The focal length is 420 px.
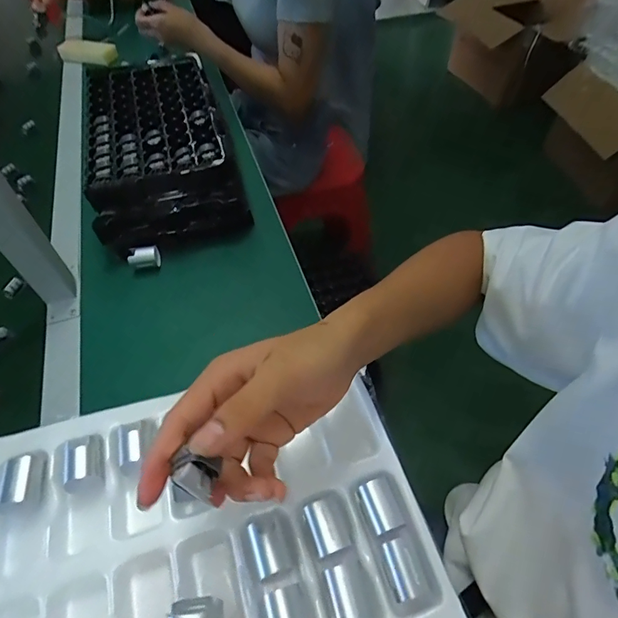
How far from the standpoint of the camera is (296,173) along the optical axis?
105.2 centimetres

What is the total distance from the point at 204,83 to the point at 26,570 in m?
0.767

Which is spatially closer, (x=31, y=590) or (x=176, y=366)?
(x=31, y=590)

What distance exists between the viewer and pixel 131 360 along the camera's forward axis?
549mm

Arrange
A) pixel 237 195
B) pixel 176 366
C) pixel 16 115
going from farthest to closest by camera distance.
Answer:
pixel 16 115
pixel 237 195
pixel 176 366

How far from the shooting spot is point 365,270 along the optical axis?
1.022 metres

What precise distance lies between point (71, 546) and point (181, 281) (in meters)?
0.374

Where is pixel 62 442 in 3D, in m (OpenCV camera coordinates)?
(-0.209, 0.114, 0.360)

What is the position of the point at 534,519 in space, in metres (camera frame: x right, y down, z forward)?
(0.176, 0.164, 0.330)

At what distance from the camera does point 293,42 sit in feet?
2.799

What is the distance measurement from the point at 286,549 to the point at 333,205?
0.913 m

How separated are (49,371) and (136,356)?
9.7cm

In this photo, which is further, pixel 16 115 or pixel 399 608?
pixel 16 115

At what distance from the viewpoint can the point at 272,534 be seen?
1.007 feet

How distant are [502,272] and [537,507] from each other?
0.633ft

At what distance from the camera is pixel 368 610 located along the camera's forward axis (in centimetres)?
28.1

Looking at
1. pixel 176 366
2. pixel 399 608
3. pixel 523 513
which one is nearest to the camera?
pixel 399 608

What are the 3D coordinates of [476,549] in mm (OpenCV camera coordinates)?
(142, 205, 361)

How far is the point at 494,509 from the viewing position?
35.3 cm

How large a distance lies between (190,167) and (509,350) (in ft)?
1.621

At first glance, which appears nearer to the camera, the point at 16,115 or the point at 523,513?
the point at 523,513

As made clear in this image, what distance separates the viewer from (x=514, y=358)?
390 mm

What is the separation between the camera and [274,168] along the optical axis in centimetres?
105.7
